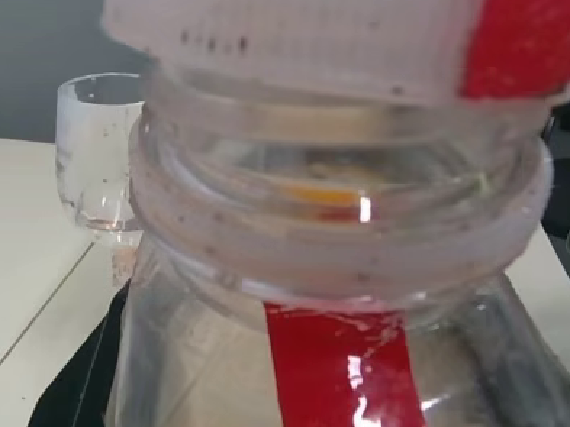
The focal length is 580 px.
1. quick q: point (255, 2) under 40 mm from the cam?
no
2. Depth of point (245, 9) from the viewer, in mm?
approx. 67 mm
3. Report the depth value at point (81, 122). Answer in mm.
approx. 271 mm
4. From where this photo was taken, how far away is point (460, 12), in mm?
approx. 65 mm
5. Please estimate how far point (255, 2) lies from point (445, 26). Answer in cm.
approx. 2 cm
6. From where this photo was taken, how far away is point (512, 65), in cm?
approx. 7 cm
